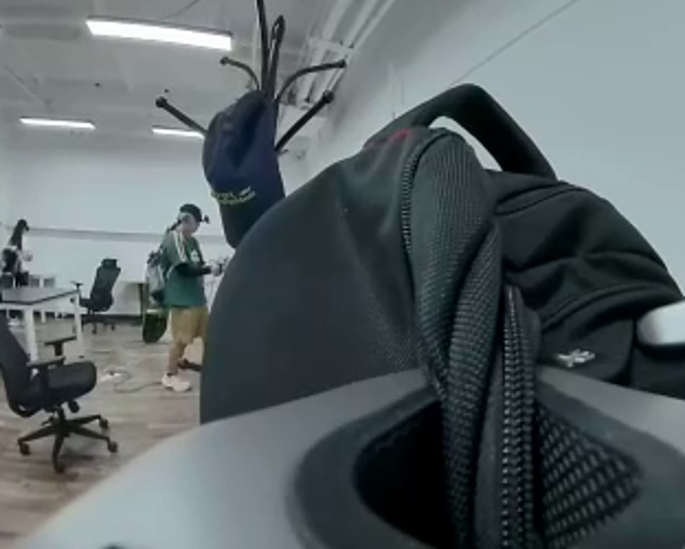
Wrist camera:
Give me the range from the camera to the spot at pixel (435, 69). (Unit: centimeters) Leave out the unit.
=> 169.2
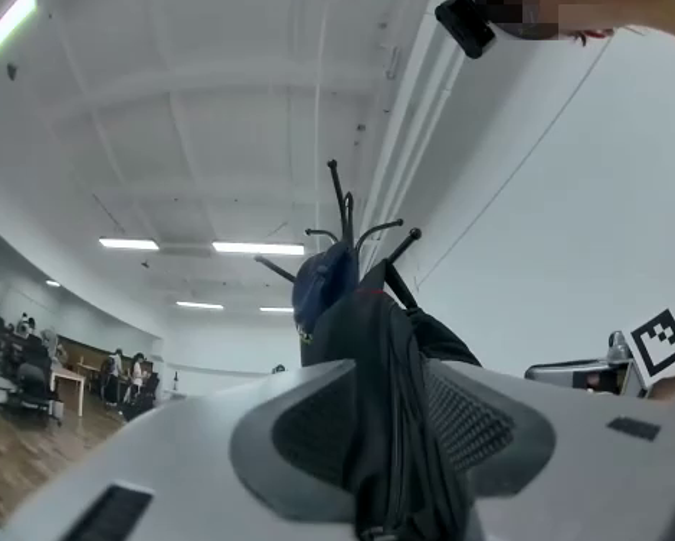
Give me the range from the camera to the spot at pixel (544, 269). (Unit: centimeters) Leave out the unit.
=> 73.8
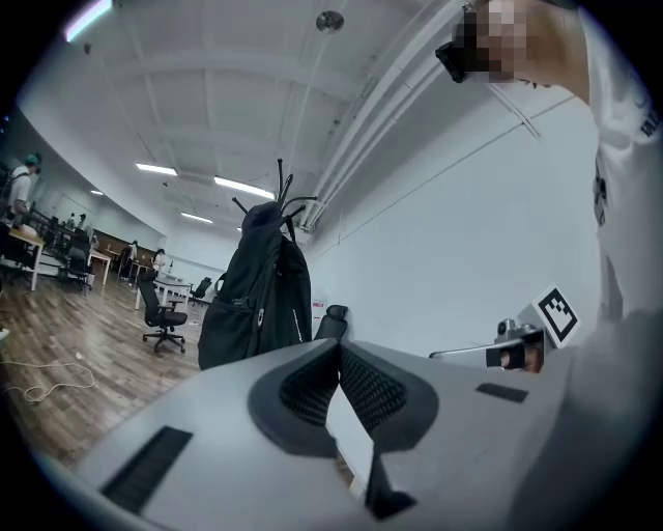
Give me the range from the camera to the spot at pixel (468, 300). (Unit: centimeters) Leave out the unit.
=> 66.0
